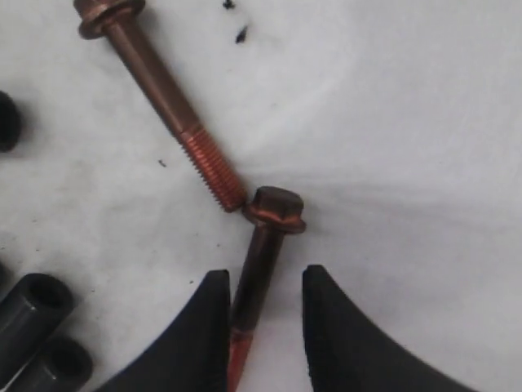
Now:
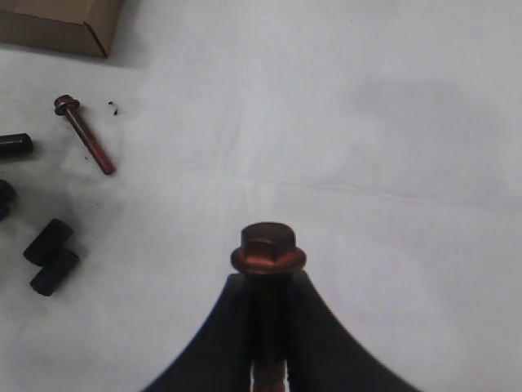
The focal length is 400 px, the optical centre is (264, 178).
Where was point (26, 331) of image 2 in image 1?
out of view
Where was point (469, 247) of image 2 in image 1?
out of view
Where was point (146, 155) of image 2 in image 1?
[319, 167]
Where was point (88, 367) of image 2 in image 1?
out of view
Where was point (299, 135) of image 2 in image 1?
out of view
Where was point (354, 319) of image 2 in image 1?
out of view
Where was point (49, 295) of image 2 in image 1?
out of view
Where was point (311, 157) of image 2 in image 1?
out of view
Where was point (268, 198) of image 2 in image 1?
out of view
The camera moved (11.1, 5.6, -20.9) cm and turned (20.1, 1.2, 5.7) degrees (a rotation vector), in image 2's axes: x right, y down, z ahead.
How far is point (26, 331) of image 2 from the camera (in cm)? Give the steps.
In image 1: out of view, so can't triangulate
Estimated depth: about 29.7 cm
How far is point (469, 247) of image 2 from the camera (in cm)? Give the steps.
In image 1: out of view, so can't triangulate
Estimated depth: about 32.9 cm
